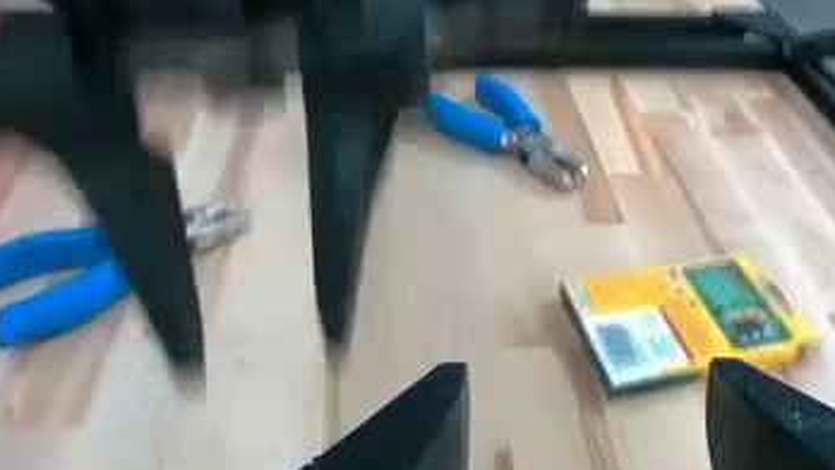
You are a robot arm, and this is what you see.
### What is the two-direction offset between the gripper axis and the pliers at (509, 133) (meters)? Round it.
You'd move 0.02 meters to the left and 0.04 meters down.

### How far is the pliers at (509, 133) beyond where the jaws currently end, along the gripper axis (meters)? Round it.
About 0.42 meters, forward only.

